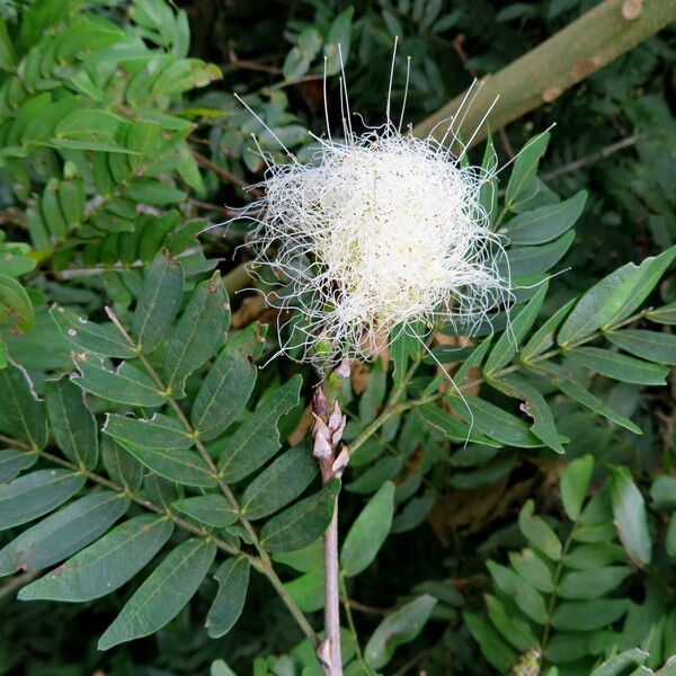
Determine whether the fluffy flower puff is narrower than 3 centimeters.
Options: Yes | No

No

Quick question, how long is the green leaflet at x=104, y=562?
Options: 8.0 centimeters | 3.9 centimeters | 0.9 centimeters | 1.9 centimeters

3.9 centimeters

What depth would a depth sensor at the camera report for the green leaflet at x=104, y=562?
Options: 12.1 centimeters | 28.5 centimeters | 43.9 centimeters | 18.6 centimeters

28.5 centimeters

